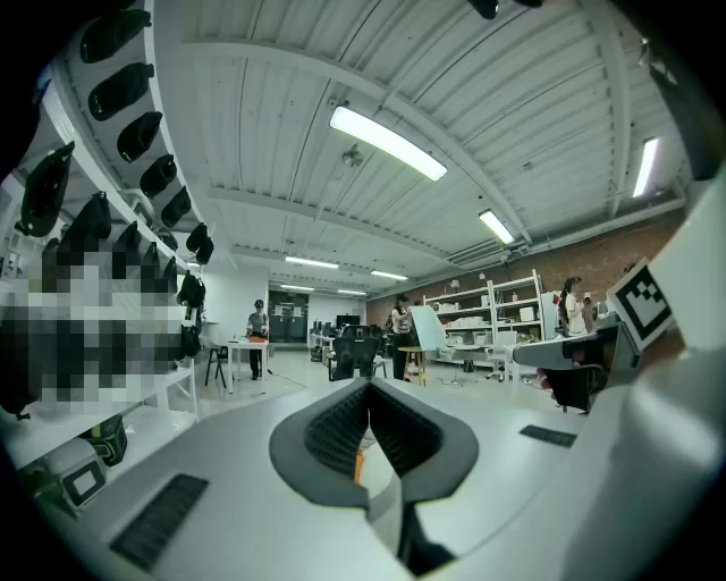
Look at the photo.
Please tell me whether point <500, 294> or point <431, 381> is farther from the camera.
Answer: point <500, 294>
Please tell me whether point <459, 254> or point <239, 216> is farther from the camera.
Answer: point <459, 254>
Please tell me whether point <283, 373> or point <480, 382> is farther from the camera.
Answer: point <283, 373>
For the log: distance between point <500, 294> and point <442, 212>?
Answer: 2.40m
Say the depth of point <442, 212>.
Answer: 2.59m
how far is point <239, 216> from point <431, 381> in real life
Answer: 4.58m
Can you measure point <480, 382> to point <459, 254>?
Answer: 2.89m
